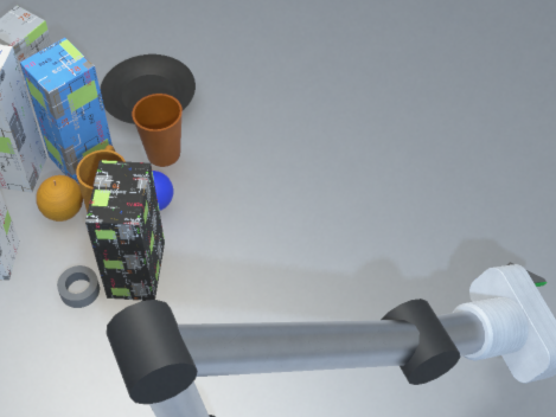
Operator: camera to the cup at (x=159, y=116) longer than camera to pixel (x=166, y=316)? (Y/N)
Robot: Y
Operator: Find the distance between pixel (x=396, y=12) and the camera. No need to be exact. Reply in plain English.
Robot: In this image, the depth of pixel (x=396, y=12) is roughly 1.6 m.
Operator: Pixel (x=117, y=91) is how far from the camera? No need to be exact. Reply in plain English.
Robot: The z-distance from the camera to pixel (x=117, y=91) is 1.4 m.
Operator: Measure the straight-line distance from the box at (x=126, y=230) to the cup at (x=159, y=116). No need to be exact. Reply in plain English.
Robot: The segment joining the box at (x=126, y=230) and the cup at (x=159, y=116) has a length of 0.3 m.
